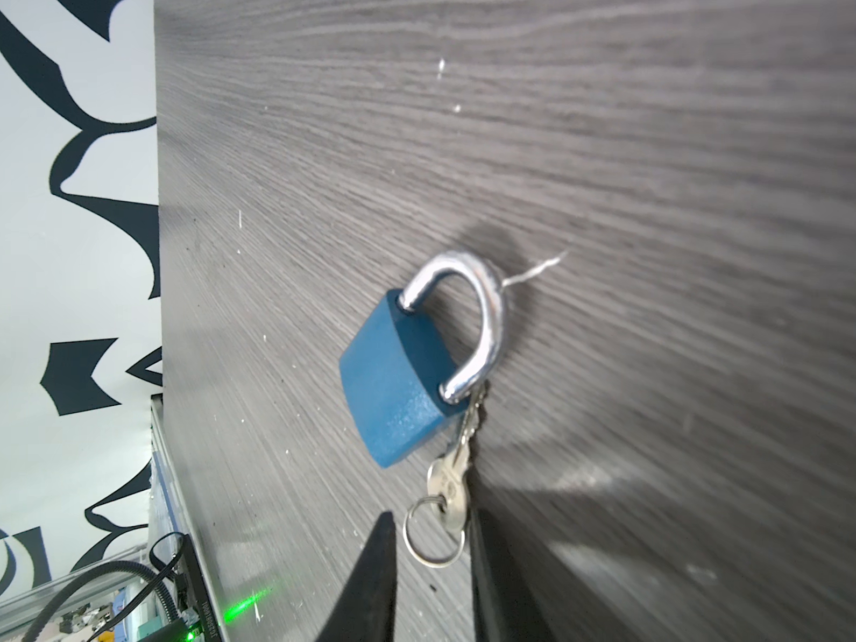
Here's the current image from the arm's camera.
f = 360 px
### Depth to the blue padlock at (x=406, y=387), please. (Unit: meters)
about 0.093 m

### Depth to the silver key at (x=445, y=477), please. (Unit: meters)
about 0.100 m

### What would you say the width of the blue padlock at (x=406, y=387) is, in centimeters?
about 3.5 cm

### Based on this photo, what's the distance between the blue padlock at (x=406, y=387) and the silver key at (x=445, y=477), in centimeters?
about 2.7 cm

